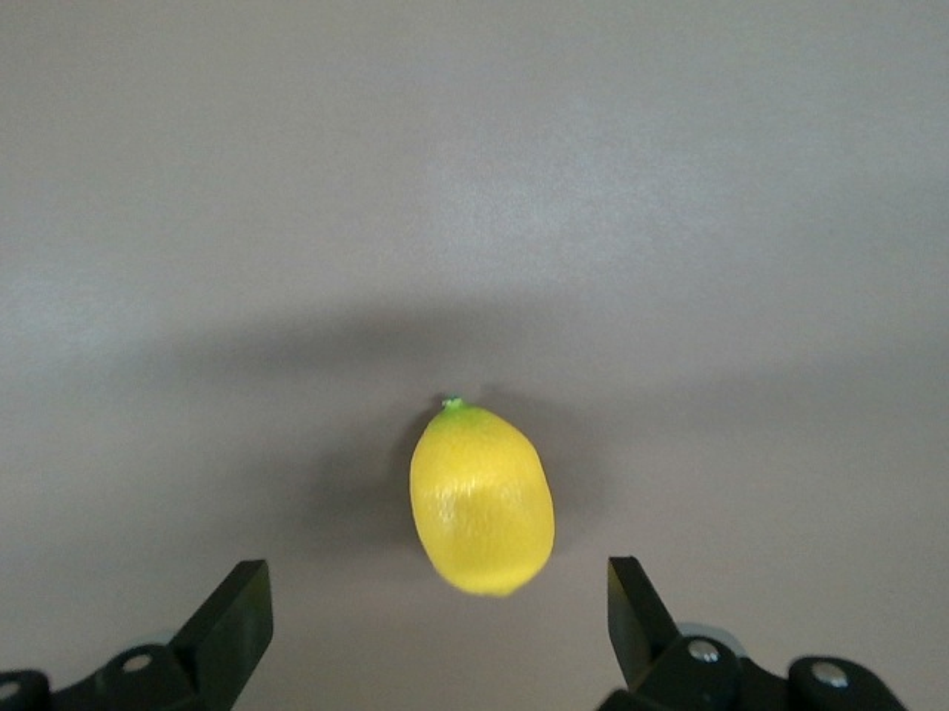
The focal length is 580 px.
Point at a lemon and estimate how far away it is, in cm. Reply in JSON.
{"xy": [482, 504], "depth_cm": 23.2}
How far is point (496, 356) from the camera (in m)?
0.285
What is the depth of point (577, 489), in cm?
29.4
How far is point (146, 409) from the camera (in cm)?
29.0
